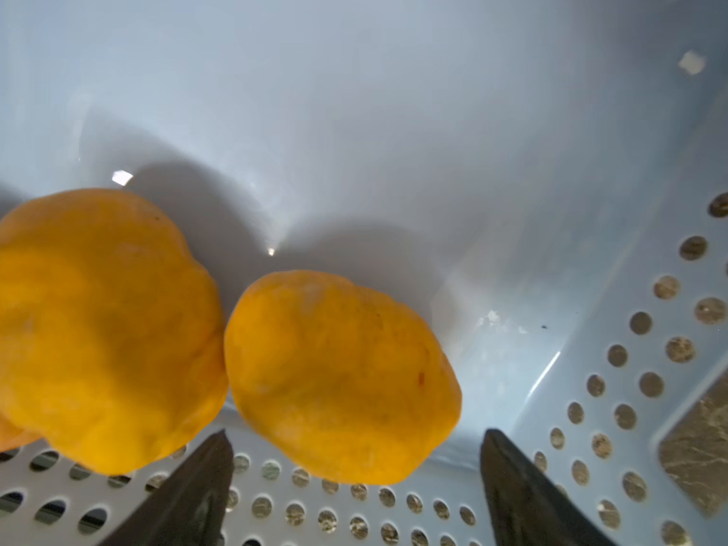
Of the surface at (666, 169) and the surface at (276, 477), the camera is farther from the surface at (276, 477).
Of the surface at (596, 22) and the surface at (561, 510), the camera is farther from the surface at (596, 22).
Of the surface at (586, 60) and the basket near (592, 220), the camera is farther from the basket near (592, 220).
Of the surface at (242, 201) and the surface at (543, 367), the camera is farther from the surface at (543, 367).
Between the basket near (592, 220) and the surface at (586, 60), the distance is 5.4 cm.
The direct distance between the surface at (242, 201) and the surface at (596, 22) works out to 13.4 cm.
